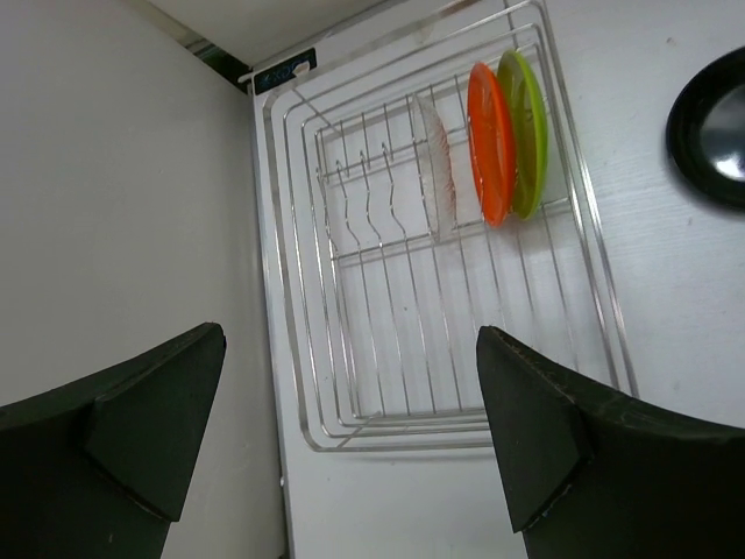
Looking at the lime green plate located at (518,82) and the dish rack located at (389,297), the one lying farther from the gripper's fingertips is the dish rack.
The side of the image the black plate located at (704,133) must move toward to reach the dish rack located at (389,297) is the left.
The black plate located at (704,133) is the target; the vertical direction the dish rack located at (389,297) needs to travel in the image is up.
